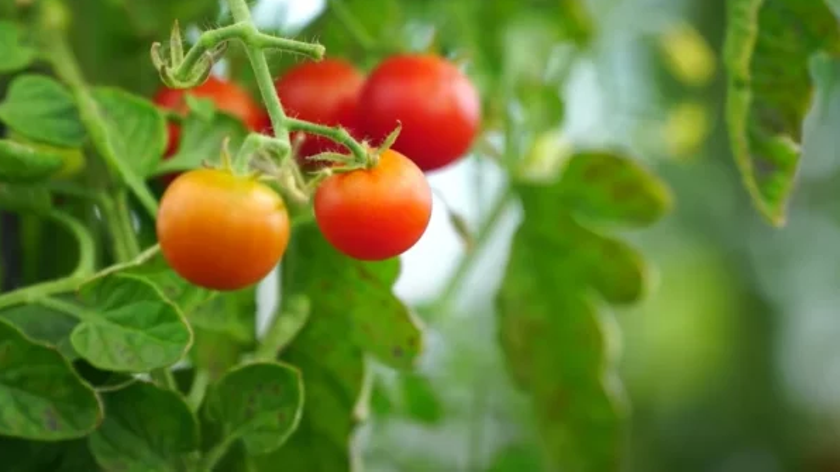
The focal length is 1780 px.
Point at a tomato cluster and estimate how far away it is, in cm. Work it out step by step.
Position in the image: (346, 199)
Edges: (159, 244), (478, 95)
Size in the image = sqrt((478 - 159)^2 + (244 - 95)^2) = 352 px
Real size ≈ 7.8 cm
Depth = focal length * real size / size in the image = 1780 * 7.8 / 352 = 39.4 cm
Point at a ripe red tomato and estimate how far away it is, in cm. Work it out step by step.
Position in the image: (221, 228)
Edges: (158, 212), (285, 247)
Size in the image = sqrt((285 - 158)^2 + (247 - 212)^2) = 132 px
Real size ≈ 2.8 cm
Depth = focal length * real size / size in the image = 1780 * 2.8 / 132 = 37.8 cm
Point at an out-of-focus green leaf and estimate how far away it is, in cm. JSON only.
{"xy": [26, 388], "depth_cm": 44.3}
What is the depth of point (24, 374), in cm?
44.2
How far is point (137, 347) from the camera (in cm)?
42.6
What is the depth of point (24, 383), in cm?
44.3
